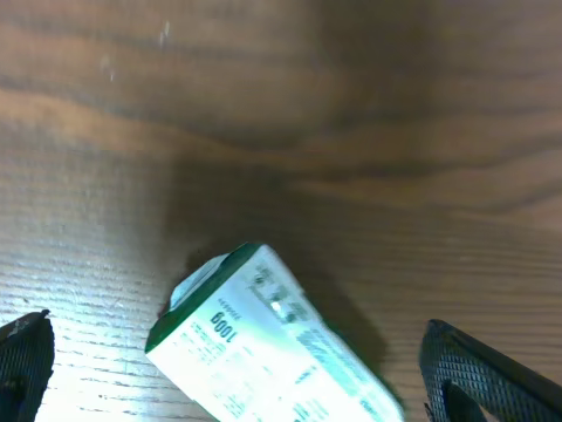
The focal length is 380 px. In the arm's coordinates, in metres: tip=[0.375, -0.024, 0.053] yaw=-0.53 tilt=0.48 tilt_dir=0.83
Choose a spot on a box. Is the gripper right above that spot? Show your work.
Box: at (244, 346)
Spot straight below the gripper: (219, 314)
Error right in the image ≈ 0.008 m
Error up in the image ≈ -0.012 m
Image right, in the arm's axes = (cos(yaw), sin(yaw)) = (cos(-0.53), sin(-0.53)) = (0.863, -0.506)
Image up, in the arm's axes = (-sin(yaw), cos(yaw)) = (0.506, 0.863)
Move = error right × image right + error up × image up = 0.008 × (0.863, -0.506) + (-0.012) × (0.506, 0.863) = (0.001, -0.014) m
Target = tip + move = (0.375, -0.024) + (0.001, -0.014) = (0.376, -0.038) m
Length of the move = √(0.001² + (-0.014)²) = 0.014 m
Lined up (within 0.02 m)? 0.014 < 0.02, so yes
